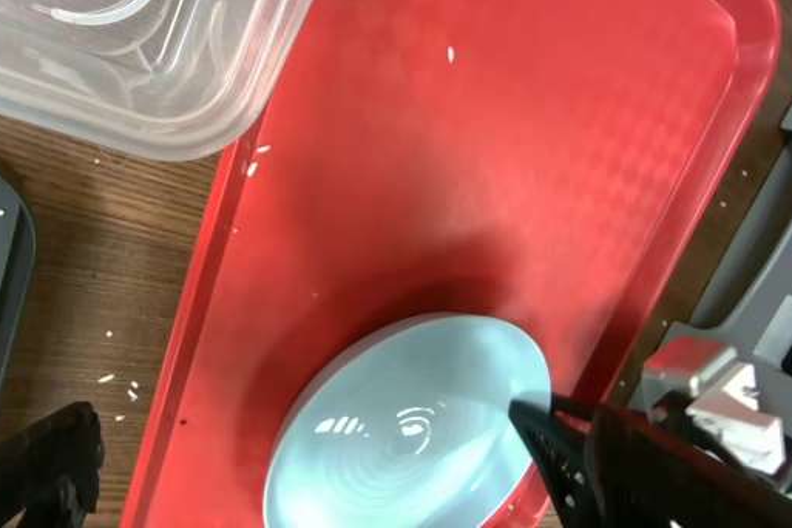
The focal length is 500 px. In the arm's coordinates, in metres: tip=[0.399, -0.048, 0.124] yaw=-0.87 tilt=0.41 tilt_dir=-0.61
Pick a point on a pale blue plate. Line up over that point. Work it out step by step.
Pale blue plate: at (400, 456)
Spot straight below the gripper: (221, 228)
Offset right in the image: about 0.093 m
Offset up in the image: about -0.150 m
Image right, in the arm's axes = (cos(yaw), sin(yaw)) = (cos(-0.87), sin(-0.87)) = (0.645, -0.764)
Image up, in the arm's axes = (-sin(yaw), cos(yaw)) = (0.764, 0.645)
Move = offset right * image right + offset up * image up = 0.093 * (0.645, -0.764) + (-0.150) * (0.764, 0.645) = (-0.055, -0.168) m
Goal = tip + move = (0.399, -0.048) + (-0.055, -0.168) = (0.344, -0.216) m
Length of the move = sqrt((-0.055)^2 + (-0.168)^2) = 0.177 m
Lined up already (within 0.02 m)? 0.177 >= 0.02, so no
